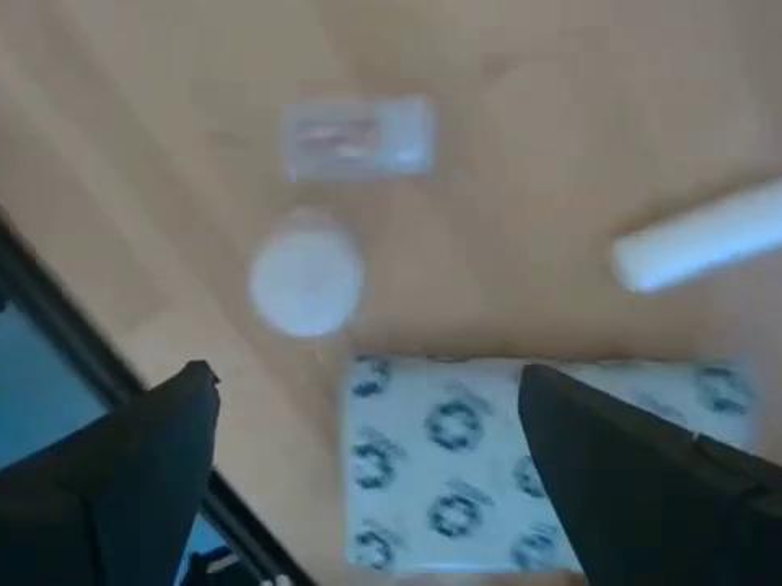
The z-distance from the camera to the white roll @ (776, 214) is 8.3 inches.
Measured against the claw, the white roll @ (776, 214) lies right.
The gripper's vertical error to the white roll @ (776, 214), expressed in its own frame, is 0.4 inches up.
